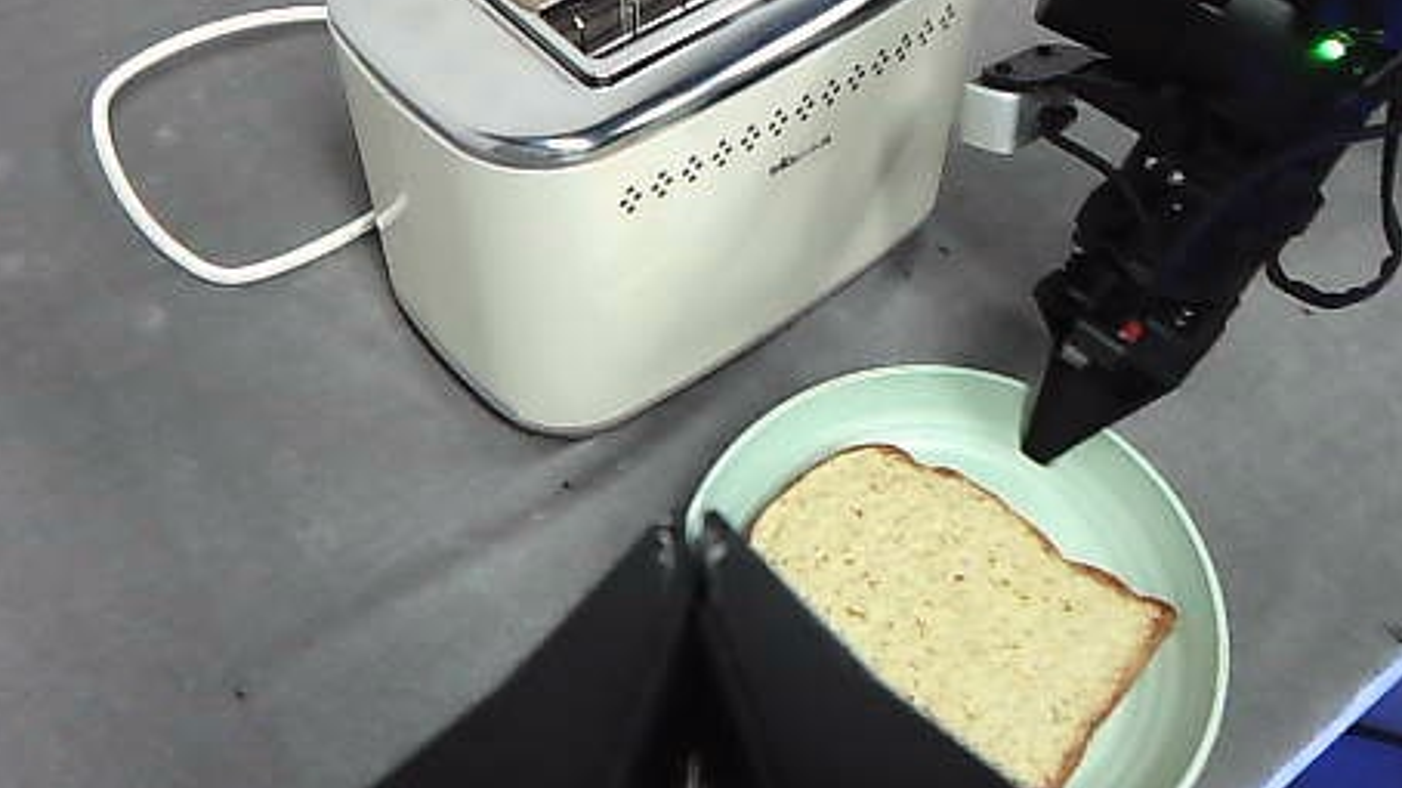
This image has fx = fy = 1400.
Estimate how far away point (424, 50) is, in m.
0.485
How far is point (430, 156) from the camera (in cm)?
48.4
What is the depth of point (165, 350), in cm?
63.1
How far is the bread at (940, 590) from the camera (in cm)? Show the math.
Actual span ≈ 13.8 cm
Edges: (791, 488), (1110, 706)
Span in pixels = √((1110 − 791)² + (706 − 488)²) = 386 px
Distance from the camera = focal length × actual span / span in pixels = 1400 × 13.8 / 386 = 50.1 cm
